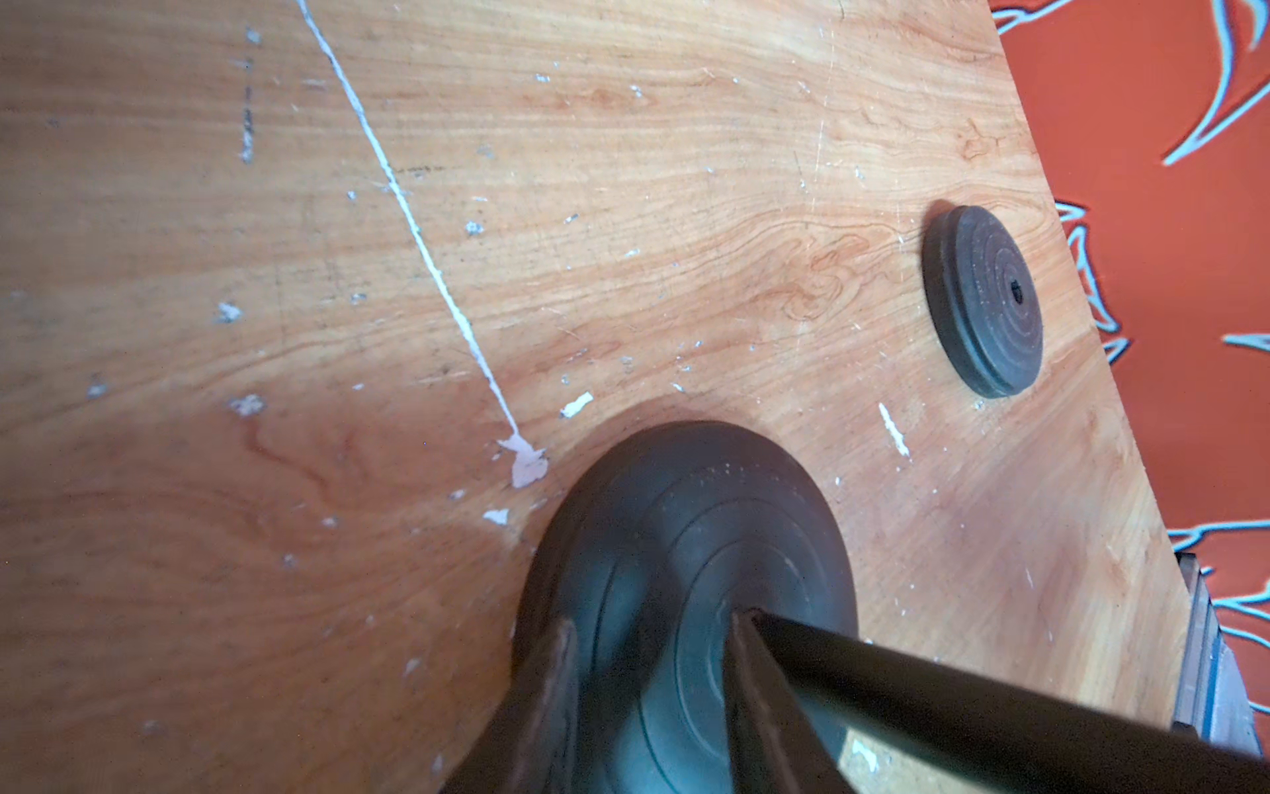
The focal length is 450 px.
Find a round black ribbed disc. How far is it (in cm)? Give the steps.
Pixel: (981, 293)
Opposite edges: (953, 209), (1012, 394)
Apparent size = sqrt((1012 - 953)^2 + (394 - 209)^2) = 194 px
True size ≈ 10.3 cm
Depth = focal length * true size / apparent size = 450 * 10.3 / 194 = 23.9 cm
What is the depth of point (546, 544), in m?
0.11
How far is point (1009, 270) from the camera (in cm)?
25.9
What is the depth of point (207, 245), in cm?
8.8
